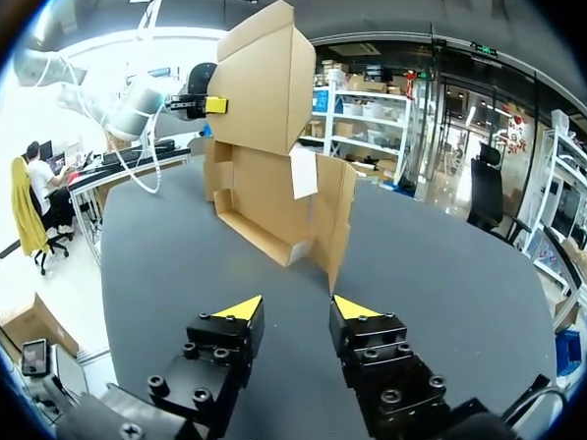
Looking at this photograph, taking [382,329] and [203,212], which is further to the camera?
[203,212]

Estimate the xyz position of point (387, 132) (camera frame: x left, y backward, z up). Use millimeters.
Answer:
(-1266, -2420, 1203)

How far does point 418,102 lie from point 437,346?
2.87 meters

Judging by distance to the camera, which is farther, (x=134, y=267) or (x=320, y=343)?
(x=134, y=267)

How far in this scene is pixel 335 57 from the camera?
11.177ft

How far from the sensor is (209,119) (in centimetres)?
30.7

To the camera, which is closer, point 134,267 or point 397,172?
point 134,267

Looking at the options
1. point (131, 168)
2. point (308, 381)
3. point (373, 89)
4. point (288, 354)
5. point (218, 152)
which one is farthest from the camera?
point (373, 89)

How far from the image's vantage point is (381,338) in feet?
0.23

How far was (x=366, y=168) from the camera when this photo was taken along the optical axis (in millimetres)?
2649

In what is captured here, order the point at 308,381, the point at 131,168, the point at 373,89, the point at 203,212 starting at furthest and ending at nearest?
the point at 373,89 → the point at 131,168 → the point at 203,212 → the point at 308,381

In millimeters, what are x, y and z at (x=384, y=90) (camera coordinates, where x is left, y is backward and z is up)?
(-1126, -2042, 1632)

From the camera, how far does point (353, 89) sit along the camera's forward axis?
7.740 feet

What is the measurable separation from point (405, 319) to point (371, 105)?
2830 mm

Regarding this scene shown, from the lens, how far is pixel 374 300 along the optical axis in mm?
208

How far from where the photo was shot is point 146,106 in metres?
0.34

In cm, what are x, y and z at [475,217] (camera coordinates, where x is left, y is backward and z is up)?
(-129.2, -105.2, 3.0)

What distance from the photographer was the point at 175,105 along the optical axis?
0.900 ft

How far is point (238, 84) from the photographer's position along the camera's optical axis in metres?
0.22

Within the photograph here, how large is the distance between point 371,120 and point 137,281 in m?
2.83

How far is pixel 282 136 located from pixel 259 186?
0.427 feet

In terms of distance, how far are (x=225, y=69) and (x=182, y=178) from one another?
1.421 ft

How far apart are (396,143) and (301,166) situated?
2.73 m
